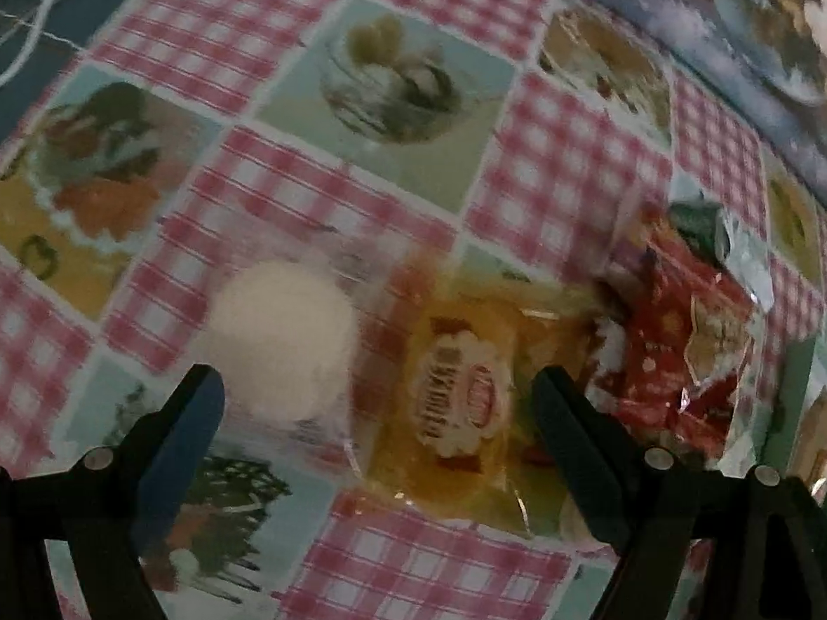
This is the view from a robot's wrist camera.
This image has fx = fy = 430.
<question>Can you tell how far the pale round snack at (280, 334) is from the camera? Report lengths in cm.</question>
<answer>The pale round snack at (280, 334) sits about 13.4 cm away.</answer>
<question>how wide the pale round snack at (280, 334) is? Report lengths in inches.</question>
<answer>Around 2.0 in, I'd say.</answer>
